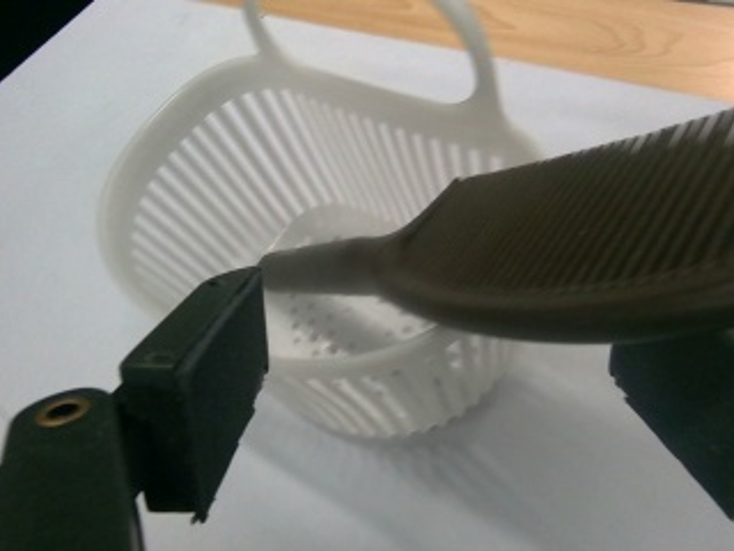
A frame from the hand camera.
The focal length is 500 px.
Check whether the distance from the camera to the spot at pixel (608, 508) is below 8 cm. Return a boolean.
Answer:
false
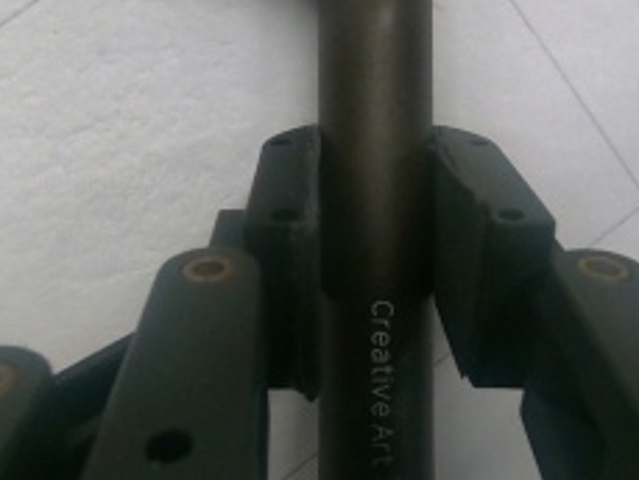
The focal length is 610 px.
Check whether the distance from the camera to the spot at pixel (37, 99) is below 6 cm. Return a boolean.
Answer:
false
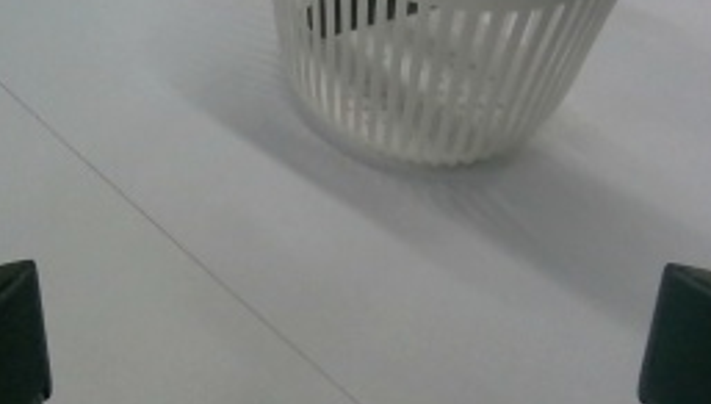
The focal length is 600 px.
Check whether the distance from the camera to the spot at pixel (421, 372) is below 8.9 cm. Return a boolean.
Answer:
false
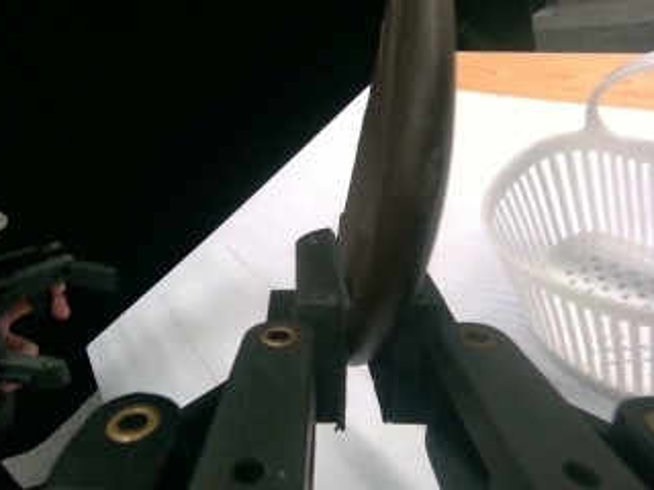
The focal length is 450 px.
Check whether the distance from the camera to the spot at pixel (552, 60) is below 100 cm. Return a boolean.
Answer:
true
